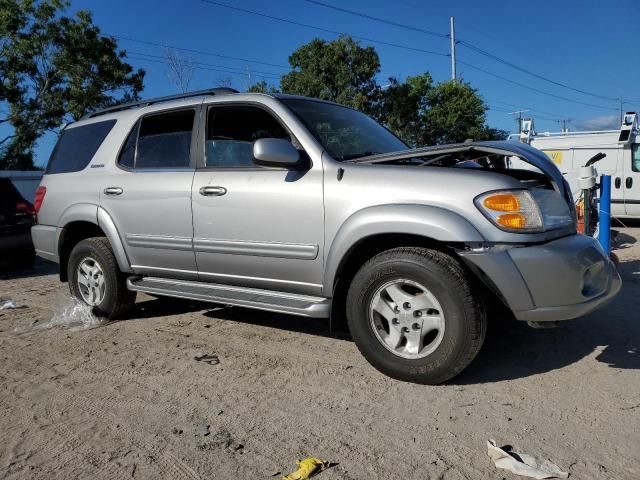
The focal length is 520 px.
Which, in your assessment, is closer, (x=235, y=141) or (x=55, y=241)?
(x=235, y=141)

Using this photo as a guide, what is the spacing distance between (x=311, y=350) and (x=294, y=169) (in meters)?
1.34

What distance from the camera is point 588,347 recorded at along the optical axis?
374 centimetres

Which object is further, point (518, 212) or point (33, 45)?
point (33, 45)

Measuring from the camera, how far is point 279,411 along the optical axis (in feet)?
9.47

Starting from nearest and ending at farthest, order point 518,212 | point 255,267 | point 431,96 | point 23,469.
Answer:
1. point 23,469
2. point 518,212
3. point 255,267
4. point 431,96

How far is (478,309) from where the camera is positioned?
116 inches

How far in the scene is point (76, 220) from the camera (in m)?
4.80

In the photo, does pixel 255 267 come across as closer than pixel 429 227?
No

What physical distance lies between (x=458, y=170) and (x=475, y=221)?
0.34 meters

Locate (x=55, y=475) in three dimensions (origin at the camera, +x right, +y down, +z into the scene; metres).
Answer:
(-1.18, 1.05, 2.33)

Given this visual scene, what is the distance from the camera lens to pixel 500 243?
2.87 m

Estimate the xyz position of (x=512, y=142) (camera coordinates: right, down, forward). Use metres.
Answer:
(1.27, -0.65, 3.46)

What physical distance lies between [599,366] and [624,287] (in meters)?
2.64

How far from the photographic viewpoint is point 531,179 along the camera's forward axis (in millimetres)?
3357

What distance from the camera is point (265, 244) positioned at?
3619 mm

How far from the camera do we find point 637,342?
378 cm

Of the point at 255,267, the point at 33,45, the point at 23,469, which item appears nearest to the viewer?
the point at 23,469

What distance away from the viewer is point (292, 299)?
3566 mm

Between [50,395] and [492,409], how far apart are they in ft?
8.55

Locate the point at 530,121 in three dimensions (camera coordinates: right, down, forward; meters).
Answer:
(5.55, -3.12, 13.79)

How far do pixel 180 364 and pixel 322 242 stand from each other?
4.38ft

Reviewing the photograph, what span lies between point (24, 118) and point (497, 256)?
57.2 feet
